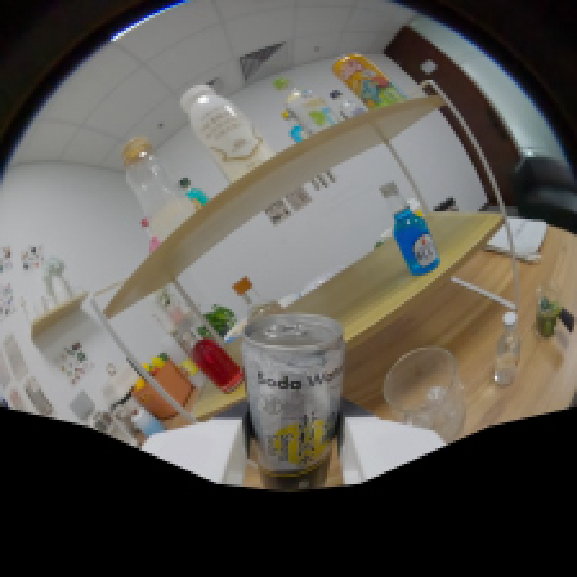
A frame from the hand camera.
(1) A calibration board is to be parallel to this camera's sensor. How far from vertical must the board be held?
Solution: 14 deg
